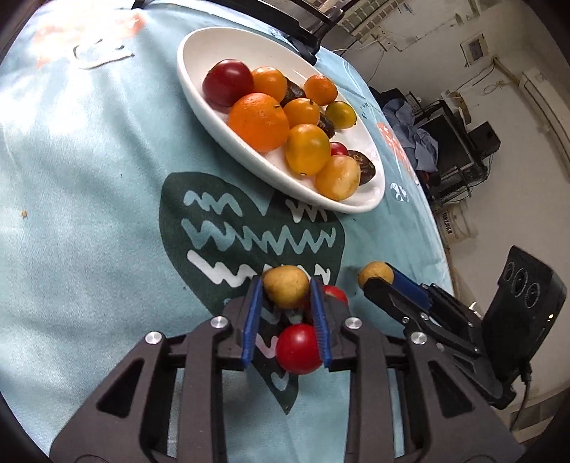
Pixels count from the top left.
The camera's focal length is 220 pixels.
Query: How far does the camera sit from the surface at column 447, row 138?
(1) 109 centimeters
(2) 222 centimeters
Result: (1)
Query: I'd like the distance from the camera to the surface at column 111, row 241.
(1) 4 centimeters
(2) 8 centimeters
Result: (2)
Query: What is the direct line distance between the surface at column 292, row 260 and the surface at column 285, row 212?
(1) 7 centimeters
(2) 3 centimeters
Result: (2)
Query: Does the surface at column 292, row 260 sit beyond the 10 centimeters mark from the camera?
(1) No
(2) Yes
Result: (2)
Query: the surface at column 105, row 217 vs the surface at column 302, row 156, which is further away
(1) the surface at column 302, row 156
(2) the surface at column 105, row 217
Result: (1)
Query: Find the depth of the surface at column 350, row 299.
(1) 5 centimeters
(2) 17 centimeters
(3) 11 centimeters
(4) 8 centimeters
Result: (2)
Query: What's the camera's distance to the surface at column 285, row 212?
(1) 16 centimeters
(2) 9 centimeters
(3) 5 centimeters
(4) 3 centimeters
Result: (1)
